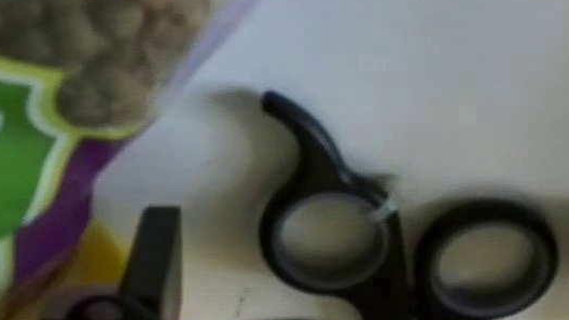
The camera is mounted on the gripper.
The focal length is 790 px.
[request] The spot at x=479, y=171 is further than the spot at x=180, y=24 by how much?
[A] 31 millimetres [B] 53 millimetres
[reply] [B] 53 millimetres
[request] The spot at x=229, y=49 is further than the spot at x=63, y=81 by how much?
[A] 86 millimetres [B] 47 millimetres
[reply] [B] 47 millimetres
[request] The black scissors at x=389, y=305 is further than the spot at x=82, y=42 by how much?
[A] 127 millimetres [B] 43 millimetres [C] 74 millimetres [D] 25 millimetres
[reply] [C] 74 millimetres
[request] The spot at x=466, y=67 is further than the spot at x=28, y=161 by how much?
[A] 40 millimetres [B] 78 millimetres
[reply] [A] 40 millimetres
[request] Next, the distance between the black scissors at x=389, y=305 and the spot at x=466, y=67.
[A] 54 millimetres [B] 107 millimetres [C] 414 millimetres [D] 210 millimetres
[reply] [A] 54 millimetres
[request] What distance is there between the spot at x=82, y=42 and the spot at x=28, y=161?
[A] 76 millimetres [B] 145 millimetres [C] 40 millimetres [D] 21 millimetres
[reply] [D] 21 millimetres
